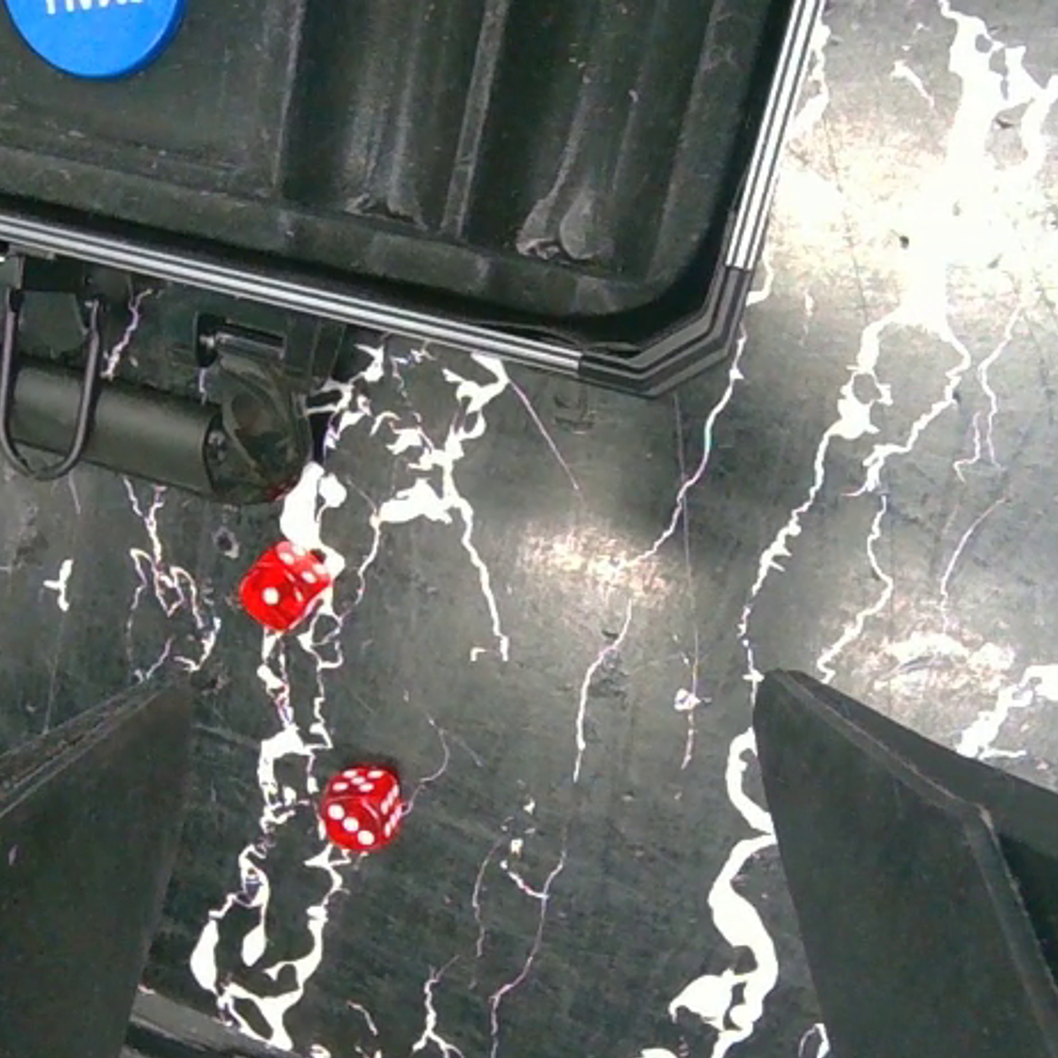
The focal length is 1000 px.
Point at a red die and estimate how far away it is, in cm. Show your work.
Pixel: (281, 590)
Endpoints: (257, 621), (308, 553)
Span in the image = sqrt((308 - 257)**2 + (621 - 553)**2) = 85 px
Physical span ~ 2.2 cm
Distance = focal length * physical span / span in the image = 1000 * 2.2 / 85 = 25.9 cm
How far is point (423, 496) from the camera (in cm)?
26.1
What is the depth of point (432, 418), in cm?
25.5
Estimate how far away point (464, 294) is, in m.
0.20
